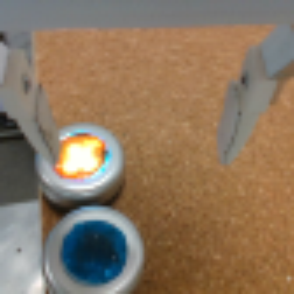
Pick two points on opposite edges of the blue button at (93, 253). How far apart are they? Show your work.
Physical span: about 4.0 cm
Opposite edges: (61, 253), (124, 253)
Span in pixels = 124 - 61 = 63 px
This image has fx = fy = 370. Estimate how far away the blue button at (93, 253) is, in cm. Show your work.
Distance from the camera = focal length * physical span / span in pixels = 370 * 4.0 / 63 = 23.5 cm
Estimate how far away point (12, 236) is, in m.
0.719
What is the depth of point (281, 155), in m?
0.341
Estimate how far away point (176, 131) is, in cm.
34.8
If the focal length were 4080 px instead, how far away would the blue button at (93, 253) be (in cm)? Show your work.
Distance from the camera = focal length * physical span / span in pixels = 4080 * 4.0 / 63 = 259.0 cm
